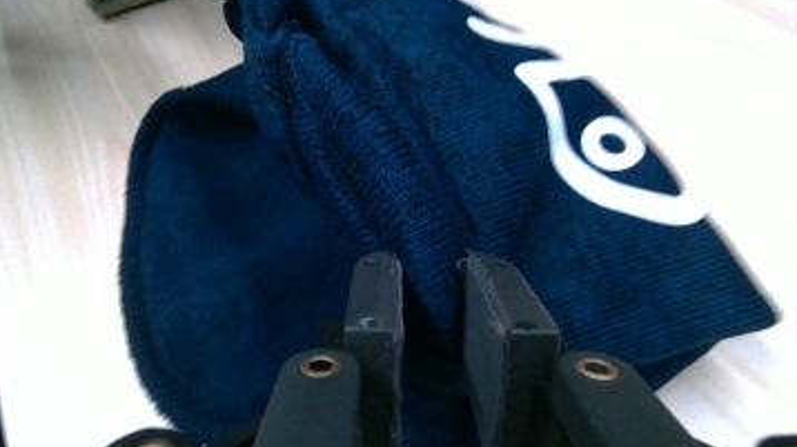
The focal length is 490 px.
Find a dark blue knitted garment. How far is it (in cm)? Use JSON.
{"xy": [401, 134], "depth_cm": 11.1}
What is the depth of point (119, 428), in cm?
16.5
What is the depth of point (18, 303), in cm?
19.3
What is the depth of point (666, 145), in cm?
21.6
